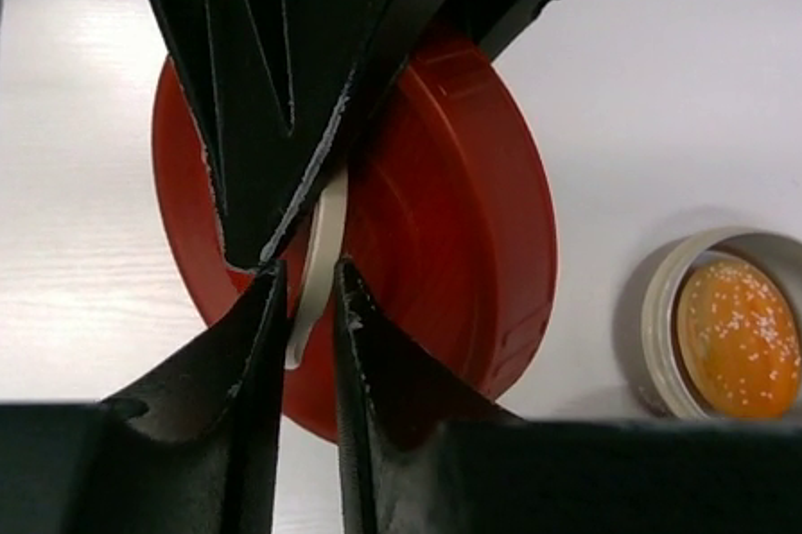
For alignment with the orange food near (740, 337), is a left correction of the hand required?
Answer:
no
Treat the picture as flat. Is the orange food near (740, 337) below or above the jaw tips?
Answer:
below
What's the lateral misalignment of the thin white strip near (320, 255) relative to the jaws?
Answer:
3 mm to the right
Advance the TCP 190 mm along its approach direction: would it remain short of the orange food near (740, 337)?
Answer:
no
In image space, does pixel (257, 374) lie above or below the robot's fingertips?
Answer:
below
